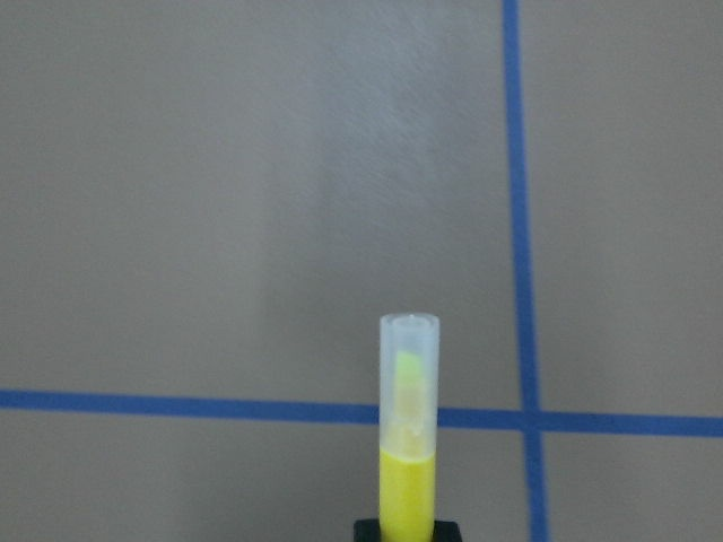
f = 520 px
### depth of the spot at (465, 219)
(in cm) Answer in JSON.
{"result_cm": 29.3}

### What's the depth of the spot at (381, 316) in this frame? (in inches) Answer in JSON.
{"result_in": 11.2}

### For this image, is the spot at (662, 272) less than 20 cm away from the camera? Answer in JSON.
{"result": false}

